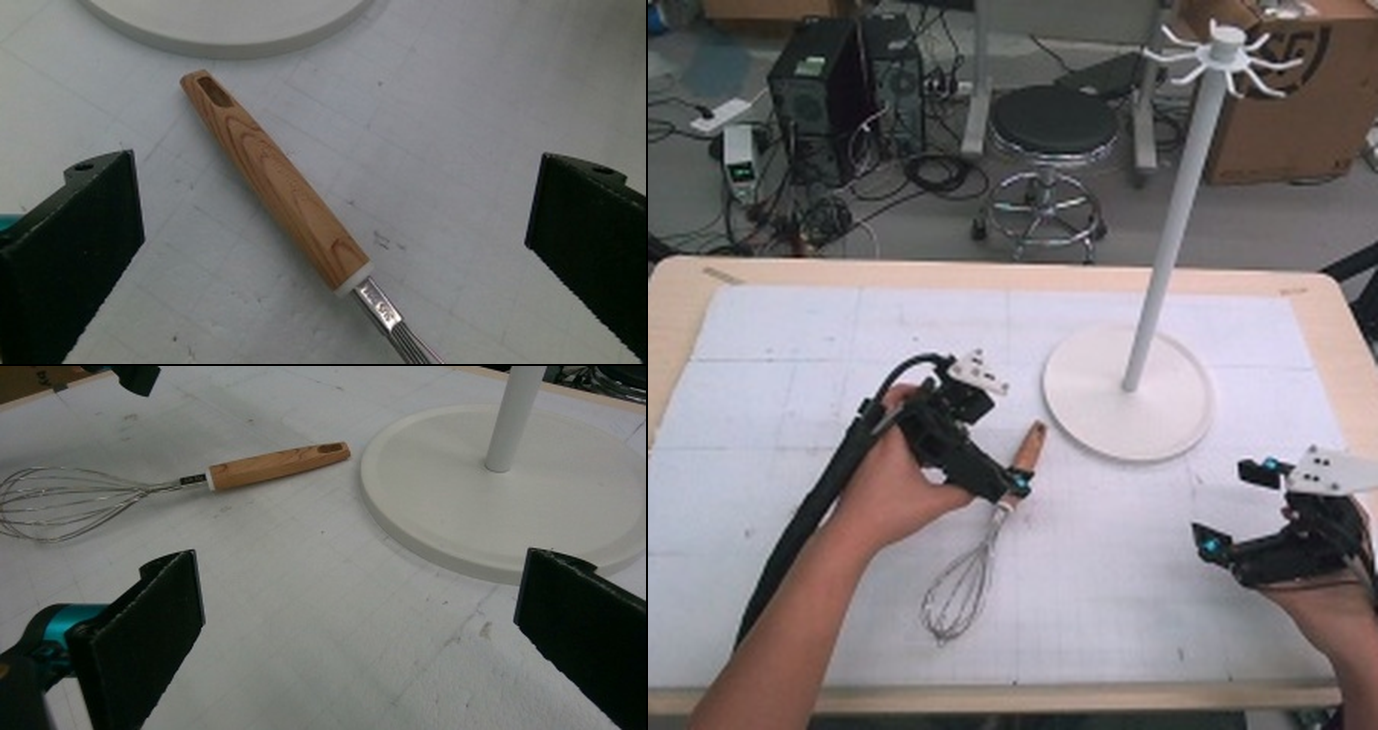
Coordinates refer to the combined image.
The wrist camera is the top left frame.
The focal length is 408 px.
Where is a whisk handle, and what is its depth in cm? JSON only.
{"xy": [275, 179], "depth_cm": 16.9}
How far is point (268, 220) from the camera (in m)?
0.18
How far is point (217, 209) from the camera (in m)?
0.18
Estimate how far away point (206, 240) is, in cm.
17.5
